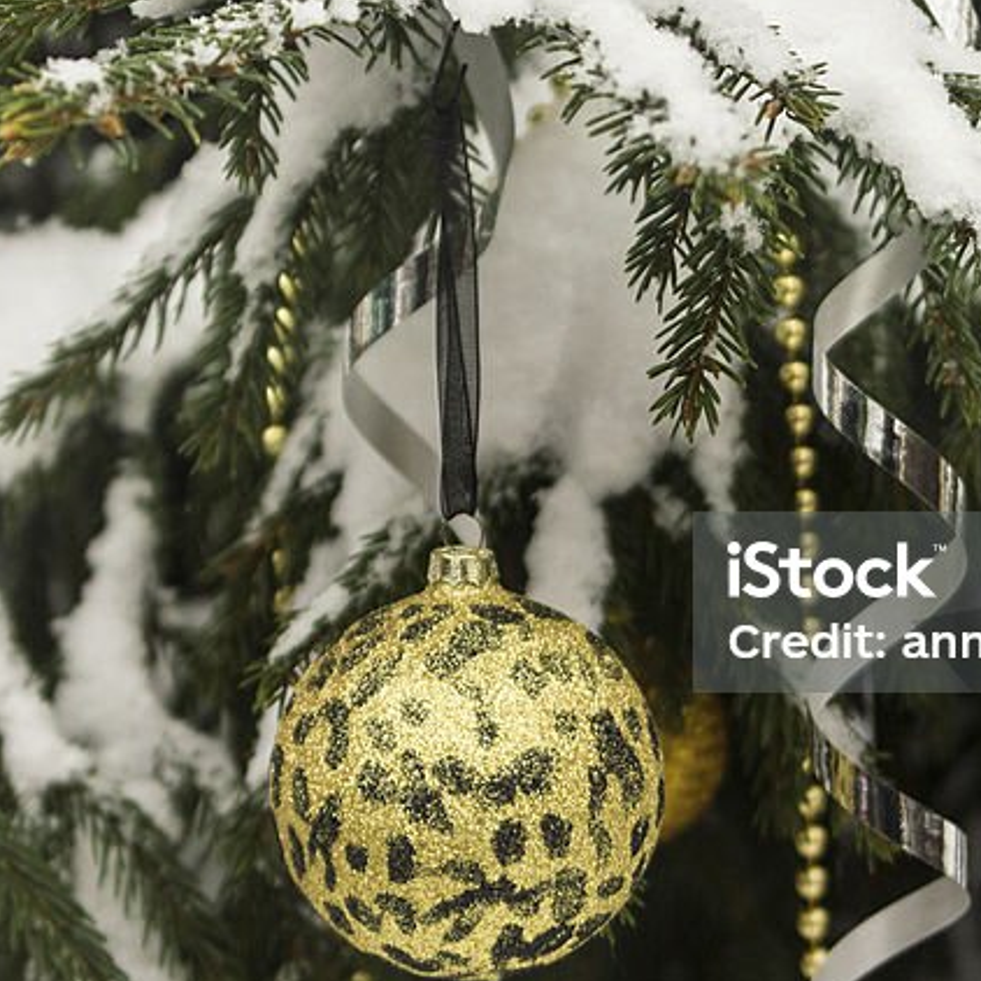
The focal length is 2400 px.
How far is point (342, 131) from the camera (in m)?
0.57
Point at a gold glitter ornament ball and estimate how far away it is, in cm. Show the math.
Position in the image: (466, 779)
Edge pixels: (442, 552), (484, 975)
Span in pixels = sqrt((484 - 442)^2 + (975 - 552)^2) = 425 px
True span ≈ 8.7 cm
Distance from the camera = focal length * true span / span in pixels = 2400 * 8.7 / 425 = 49.1 cm
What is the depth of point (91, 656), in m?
0.69
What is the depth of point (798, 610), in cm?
58.7
